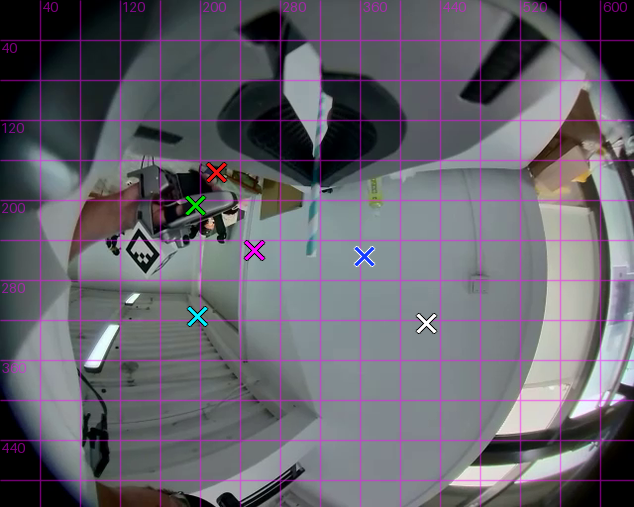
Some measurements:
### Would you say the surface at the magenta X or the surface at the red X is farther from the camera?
It would be the surface at the magenta X.

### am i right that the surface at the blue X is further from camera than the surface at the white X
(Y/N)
Y.

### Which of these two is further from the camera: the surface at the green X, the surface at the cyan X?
Probably the surface at the cyan X.

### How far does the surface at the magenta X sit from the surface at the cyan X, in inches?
Close to 122.4 inches.

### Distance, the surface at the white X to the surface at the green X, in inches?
It's about 32.8 inches.

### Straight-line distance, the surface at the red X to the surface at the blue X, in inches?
approx 50.5 inches

